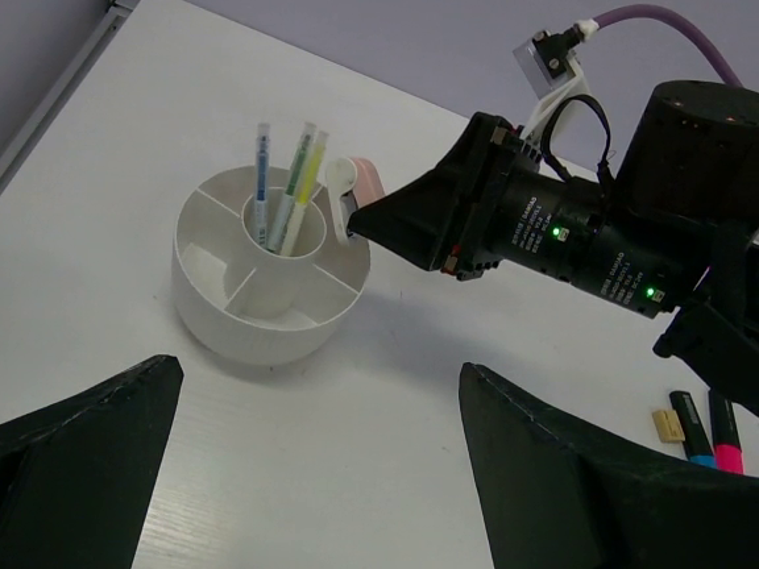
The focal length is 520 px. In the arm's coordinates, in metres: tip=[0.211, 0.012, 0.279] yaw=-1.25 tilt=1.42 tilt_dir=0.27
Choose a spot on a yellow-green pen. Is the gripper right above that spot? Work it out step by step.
Yellow-green pen: at (312, 169)
Where the gripper would land: (209, 515)
Offset right in the image: about 0.028 m
Offset up in the image: about 0.210 m
Image right, in the arm's axes = (cos(yaw), sin(yaw)) = (cos(-1.25), sin(-1.25)) = (0.315, -0.949)
Image up, in the arm's axes = (-sin(yaw), cos(yaw)) = (0.949, 0.315)
Move = offset right * image right + offset up * image up = 0.028 * (0.315, -0.949) + 0.210 * (0.949, 0.315) = (0.208, 0.040) m
Target = tip + move = (0.211, 0.012) + (0.208, 0.040) = (0.419, 0.052) m
Length of the move = sqrt(0.208^2 + 0.040^2) = 0.212 m
Lined up (within 0.02 m)? 0.212 >= 0.02, so no
